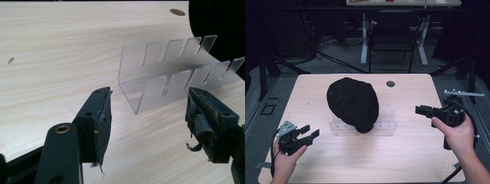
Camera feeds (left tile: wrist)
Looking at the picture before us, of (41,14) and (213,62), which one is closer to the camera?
(213,62)

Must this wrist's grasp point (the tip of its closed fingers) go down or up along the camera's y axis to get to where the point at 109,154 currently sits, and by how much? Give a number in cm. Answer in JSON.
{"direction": "down", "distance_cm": 6.5}

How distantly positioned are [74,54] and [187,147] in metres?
0.238

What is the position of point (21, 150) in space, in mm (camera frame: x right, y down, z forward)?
(-108, 63, 187)

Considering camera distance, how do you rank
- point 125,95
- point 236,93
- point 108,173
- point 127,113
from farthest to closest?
point 236,93 → point 125,95 → point 127,113 → point 108,173

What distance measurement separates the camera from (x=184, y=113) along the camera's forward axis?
0.246 metres

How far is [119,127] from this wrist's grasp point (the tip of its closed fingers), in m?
0.115

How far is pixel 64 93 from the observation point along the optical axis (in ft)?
0.802

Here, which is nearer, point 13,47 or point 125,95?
point 125,95

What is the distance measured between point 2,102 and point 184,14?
51.5 cm

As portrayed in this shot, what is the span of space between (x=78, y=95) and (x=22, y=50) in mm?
140

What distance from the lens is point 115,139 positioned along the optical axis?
8.15 inches

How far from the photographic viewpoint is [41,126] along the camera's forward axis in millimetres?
208

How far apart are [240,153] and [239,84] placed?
0.305 m

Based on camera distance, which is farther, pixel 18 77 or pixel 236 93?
pixel 236 93

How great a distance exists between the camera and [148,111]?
0.240 meters

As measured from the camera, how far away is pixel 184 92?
0.796ft

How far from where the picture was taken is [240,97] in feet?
0.930

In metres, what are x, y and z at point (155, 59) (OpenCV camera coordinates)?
(0.053, -0.051, 0.258)

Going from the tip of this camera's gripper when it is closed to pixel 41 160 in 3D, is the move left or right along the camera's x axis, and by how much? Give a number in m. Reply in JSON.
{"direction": "left", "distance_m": 0.045}

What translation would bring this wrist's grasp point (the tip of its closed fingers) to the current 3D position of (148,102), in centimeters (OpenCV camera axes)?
(1.6, 0.6, 10.6)

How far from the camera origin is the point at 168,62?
0.278m

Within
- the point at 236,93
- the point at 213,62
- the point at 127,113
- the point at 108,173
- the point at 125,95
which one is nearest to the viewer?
the point at 108,173

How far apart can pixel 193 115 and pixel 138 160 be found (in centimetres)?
12.1

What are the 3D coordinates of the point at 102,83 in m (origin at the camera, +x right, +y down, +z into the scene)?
(-0.031, -0.014, 0.266)

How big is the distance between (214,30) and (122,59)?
0.170m

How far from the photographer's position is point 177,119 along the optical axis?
237mm
